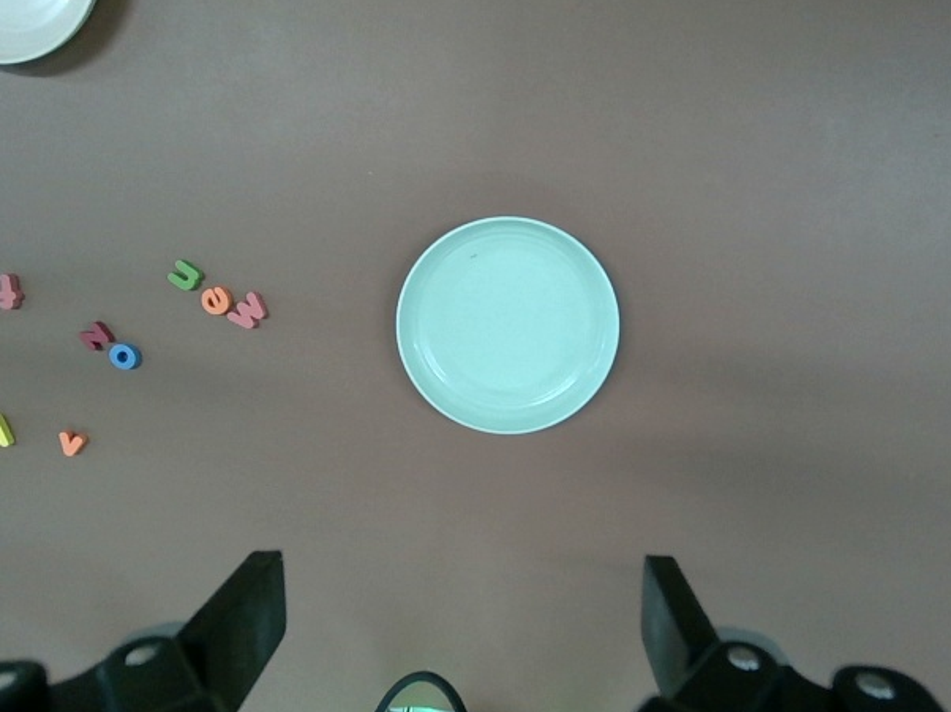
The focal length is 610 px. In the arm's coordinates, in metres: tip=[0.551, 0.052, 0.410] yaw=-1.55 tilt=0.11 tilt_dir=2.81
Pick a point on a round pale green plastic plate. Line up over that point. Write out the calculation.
Round pale green plastic plate: at (507, 311)
Going straight down, the gripper lands at: (510, 314)
Error right in the picture ≈ -0.002 m
Error up in the picture ≈ 0.002 m
Picture right, in the arm's axes = (cos(yaw), sin(yaw)) = (cos(-1.55), sin(-1.55)) = (0.021, -1.000)
Picture up, in the arm's axes = (-sin(yaw), cos(yaw)) = (1.000, 0.021)
Move = error right × picture right + error up × picture up = -0.002 × (0.021, -1.000) + 0.002 × (1.000, 0.021) = (0.002, 0.002) m
Target = tip + move = (0.551, 0.052) + (0.002, 0.002) = (0.553, 0.054) m
Distance to move = √(0.002² + 0.002²) = 0.003 m
Already lined up (within 0.02 m)? 0.003 < 0.02, so yes
